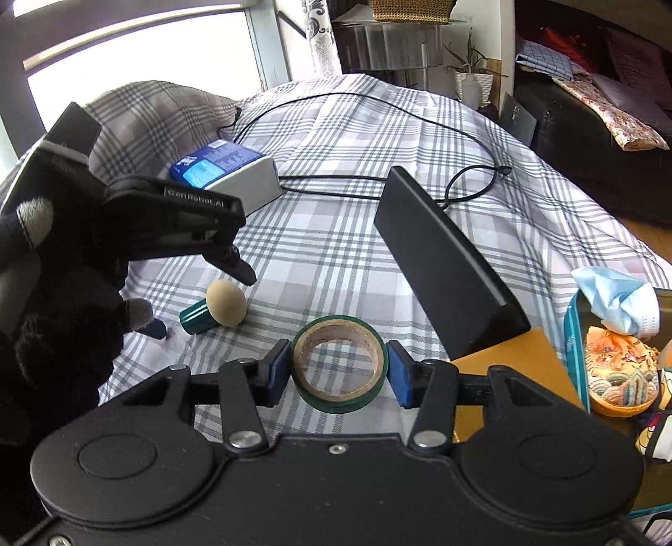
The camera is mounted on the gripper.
The range from the camera to the tin at [573, 336] is 19.0 cm.
From the lens, the surface at [421, 295] is about 23.1 cm away.
In this photo, of the plaid bedsheet at [345, 252] and the green tape roll at [339, 364], the one closer to the camera is the green tape roll.
The surface at [446, 195] lies at roughly 31.5 cm from the camera.
The distance between the lens and the surface at [599, 230] is 29.9 cm.
Relative to the camera, the surface at [350, 206] sits at a depth of 33.7 cm.
Straight-line distance, the green tape roll at [339, 364] to the tin at [573, 336]: 18.3 cm.
